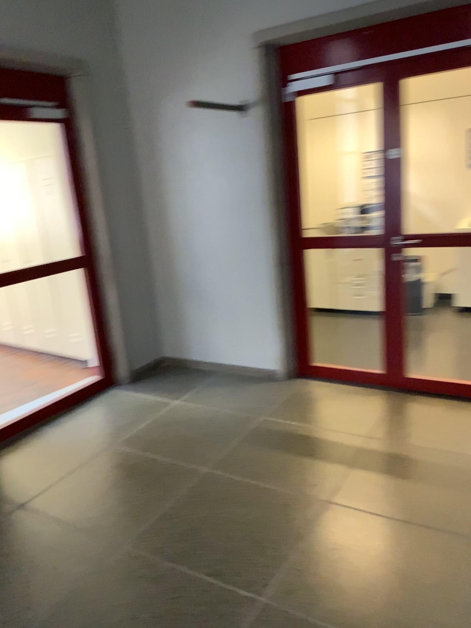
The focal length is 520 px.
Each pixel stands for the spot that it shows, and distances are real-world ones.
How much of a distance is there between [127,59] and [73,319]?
7.30 feet

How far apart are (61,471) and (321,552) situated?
159 centimetres

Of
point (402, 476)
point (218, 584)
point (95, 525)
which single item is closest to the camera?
point (218, 584)

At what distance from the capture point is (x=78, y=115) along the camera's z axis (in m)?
3.86

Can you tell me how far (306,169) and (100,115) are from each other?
162 centimetres

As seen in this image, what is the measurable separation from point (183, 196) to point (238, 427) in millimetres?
1885

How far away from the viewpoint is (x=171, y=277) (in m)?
4.39

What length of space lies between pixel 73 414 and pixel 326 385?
187cm

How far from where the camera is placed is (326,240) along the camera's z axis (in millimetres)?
3697

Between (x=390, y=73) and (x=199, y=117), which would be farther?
(x=199, y=117)

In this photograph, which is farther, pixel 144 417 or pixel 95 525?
pixel 144 417

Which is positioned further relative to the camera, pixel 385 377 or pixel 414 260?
pixel 385 377

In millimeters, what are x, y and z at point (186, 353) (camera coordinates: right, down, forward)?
(-418, 402, 4539)

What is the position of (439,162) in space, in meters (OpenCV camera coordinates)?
(1.26, -0.90, 3.21)

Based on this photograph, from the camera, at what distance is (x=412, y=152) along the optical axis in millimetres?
3279

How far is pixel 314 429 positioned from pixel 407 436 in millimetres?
550

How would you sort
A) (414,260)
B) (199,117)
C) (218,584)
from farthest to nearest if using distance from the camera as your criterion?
(199,117) > (414,260) > (218,584)

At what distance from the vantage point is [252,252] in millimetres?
3979

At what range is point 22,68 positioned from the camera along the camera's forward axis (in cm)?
343

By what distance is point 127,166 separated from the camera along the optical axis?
420 centimetres

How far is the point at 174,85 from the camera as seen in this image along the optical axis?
3.95 metres

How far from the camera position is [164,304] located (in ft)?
14.7

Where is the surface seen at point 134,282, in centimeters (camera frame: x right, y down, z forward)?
(-84, -21, 441)
